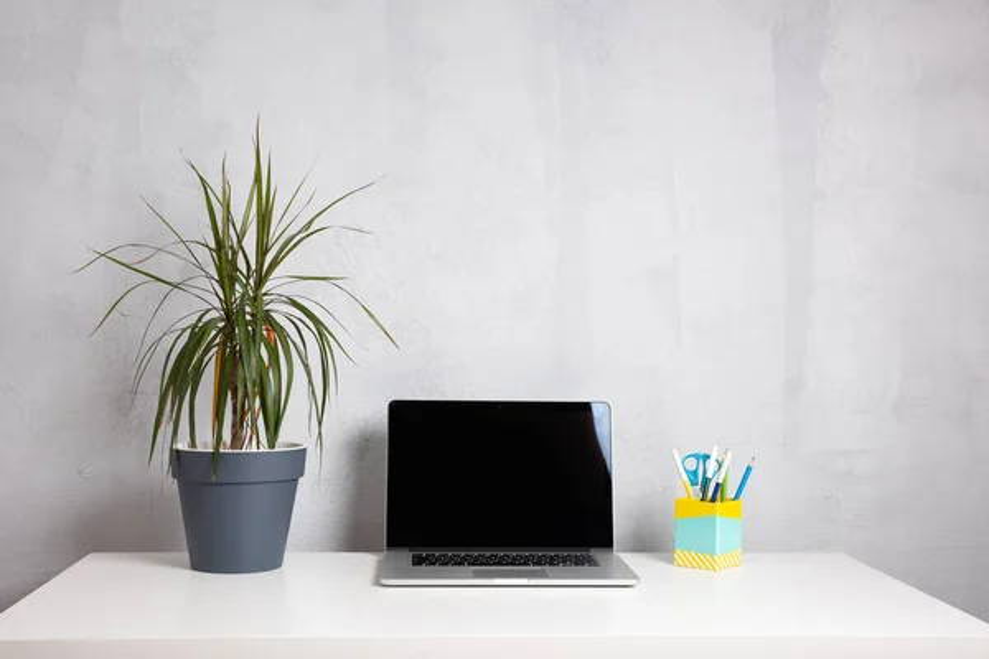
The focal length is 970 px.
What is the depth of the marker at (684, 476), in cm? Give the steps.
Edge pixels: (674, 449), (691, 498)
True size parallel to the image plane: about 9.0 cm
Size in pixels = sqrt((691 - 674)^2 + (498 - 449)^2) = 52 px
Distance from the camera = focal length * true size / size in pixels = 970 * 9.0 / 52 = 167.9 cm
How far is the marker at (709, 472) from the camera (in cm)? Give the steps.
Edge pixels: (714, 446), (704, 500)
True size parallel to the image plane: about 9.5 cm
Size in pixels = sqrt((714 - 704)^2 + (500 - 446)^2) = 55 px
Distance from the camera = focal length * true size / size in pixels = 970 * 9.5 / 55 = 167.5 cm
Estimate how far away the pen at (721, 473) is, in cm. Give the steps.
Edge pixels: (732, 452), (712, 502)
True size parallel to the image plane: about 9.1 cm
Size in pixels = sqrt((732 - 712)^2 + (502 - 452)^2) = 54 px
Distance from the camera = focal length * true size / size in pixels = 970 * 9.1 / 54 = 163.5 cm
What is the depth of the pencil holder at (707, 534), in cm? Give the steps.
Edge pixels: (708, 501), (708, 570)
True size parallel to the image plane: about 11.4 cm
Size in pixels = 570 - 501 = 69 px
Distance from the camera = focal length * true size / size in pixels = 970 * 11.4 / 69 = 160.3 cm
